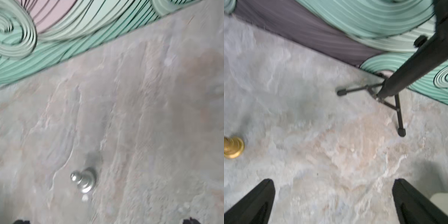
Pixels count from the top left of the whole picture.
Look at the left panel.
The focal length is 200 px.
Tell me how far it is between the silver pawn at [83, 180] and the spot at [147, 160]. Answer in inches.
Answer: 3.3 inches
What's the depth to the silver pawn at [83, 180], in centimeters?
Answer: 24.7 centimeters
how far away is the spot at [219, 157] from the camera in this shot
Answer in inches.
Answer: 9.0 inches
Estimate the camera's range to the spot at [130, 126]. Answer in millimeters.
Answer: 277 millimeters
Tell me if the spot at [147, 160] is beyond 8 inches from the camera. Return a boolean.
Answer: true
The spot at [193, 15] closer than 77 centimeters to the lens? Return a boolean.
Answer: true
